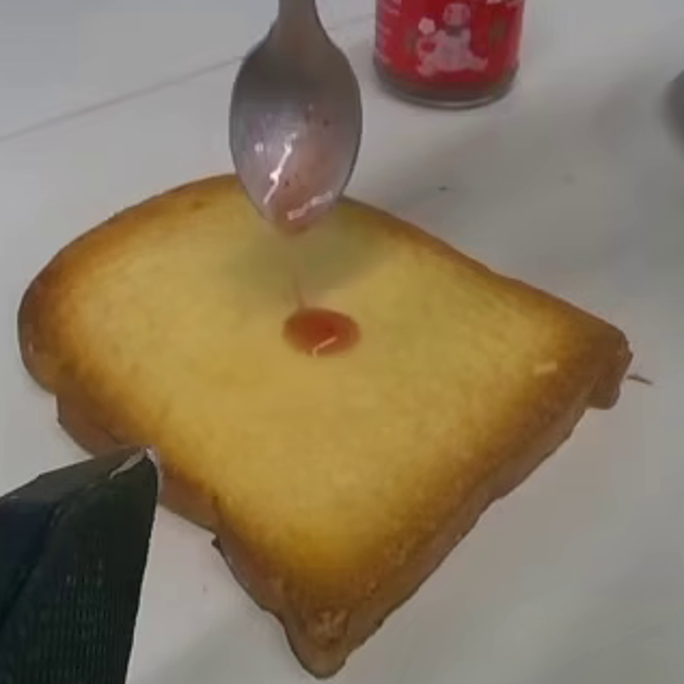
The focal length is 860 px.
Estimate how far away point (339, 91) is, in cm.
17.7
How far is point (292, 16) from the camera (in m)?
0.169
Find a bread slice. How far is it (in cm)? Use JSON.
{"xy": [320, 398], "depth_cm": 19.2}
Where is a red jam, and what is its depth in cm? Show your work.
Pixel: (320, 333)
Endpoints: (283, 332), (359, 332)
Apparent size = 359 - 283 = 76 px
Actual size ≈ 1.8 cm
Distance from the camera = focal length · actual size / apparent size = 860 · 1.8 / 76 = 20.4 cm
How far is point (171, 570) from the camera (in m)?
0.180
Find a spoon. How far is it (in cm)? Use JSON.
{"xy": [292, 91], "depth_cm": 17.4}
